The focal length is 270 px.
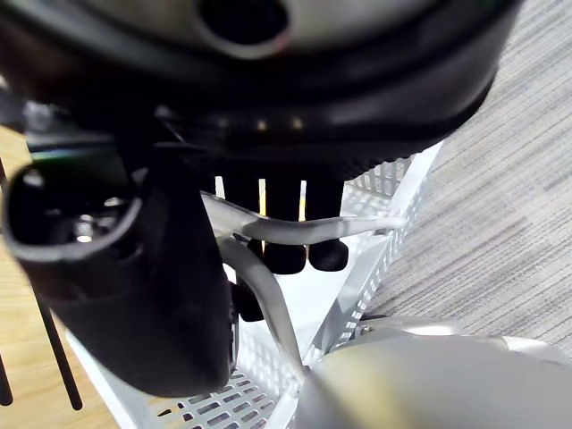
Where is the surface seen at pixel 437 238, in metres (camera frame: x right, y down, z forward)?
(0.323, 0.044, 0.599)

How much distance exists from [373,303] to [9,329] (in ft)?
2.106

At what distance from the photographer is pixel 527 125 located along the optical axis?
0.572 m

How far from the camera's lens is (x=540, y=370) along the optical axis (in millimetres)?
151

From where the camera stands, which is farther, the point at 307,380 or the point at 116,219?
the point at 307,380

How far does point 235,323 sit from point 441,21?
0.087 m

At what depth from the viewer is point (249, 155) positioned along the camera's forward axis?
0.062 meters

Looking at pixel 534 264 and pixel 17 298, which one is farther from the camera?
pixel 534 264

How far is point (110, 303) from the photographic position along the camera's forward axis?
44 mm

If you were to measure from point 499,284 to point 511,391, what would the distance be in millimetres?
521

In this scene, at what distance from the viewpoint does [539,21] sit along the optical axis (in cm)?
59.1

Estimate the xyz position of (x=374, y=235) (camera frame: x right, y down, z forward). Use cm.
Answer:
(6.3, 1.3, 20.3)

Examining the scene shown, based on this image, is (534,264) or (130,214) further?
(534,264)

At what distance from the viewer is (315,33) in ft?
0.139

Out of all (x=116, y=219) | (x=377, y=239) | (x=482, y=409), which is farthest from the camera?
(x=377, y=239)

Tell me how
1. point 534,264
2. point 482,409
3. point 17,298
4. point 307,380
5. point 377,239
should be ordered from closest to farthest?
point 482,409
point 307,380
point 377,239
point 17,298
point 534,264

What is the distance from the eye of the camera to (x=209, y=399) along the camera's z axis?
22.8 cm

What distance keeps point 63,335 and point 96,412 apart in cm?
12.9

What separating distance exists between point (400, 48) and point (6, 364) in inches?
21.76

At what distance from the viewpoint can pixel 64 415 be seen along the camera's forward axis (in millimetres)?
370

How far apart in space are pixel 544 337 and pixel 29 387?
858 mm

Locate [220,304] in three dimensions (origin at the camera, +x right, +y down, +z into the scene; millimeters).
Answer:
(-17, 20, 64)

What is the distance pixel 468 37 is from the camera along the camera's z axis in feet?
0.148
